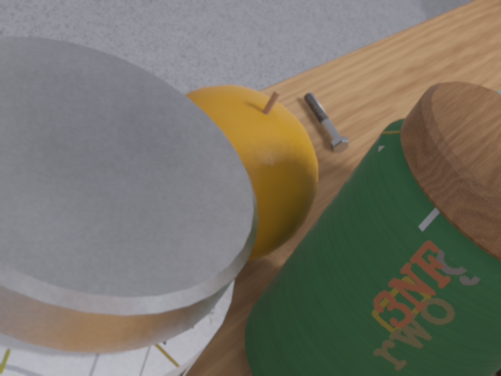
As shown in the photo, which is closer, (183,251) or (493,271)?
(183,251)

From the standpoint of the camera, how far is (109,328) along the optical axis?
119 mm

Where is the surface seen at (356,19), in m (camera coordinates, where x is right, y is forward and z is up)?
(0.373, 2.602, 0.593)

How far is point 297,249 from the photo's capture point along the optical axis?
0.26m

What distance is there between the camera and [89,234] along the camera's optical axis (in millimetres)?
124

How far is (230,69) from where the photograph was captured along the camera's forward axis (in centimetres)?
196.8

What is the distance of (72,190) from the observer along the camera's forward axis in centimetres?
12.9

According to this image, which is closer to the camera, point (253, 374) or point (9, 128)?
point (9, 128)

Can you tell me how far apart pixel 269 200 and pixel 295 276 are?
0.098 ft

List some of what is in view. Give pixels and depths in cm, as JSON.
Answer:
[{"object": "bolt", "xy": [326, 124], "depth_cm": 40.7}]

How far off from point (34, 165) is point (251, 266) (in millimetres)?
188

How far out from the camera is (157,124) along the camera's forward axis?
0.15m

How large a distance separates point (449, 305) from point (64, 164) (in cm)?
12.0

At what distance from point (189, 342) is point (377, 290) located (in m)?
0.09

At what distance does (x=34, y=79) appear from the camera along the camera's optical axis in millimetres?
146

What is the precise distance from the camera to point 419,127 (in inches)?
8.19

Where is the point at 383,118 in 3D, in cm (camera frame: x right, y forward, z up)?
(8.2, 45.7, 4.3)

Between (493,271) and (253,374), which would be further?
(253,374)
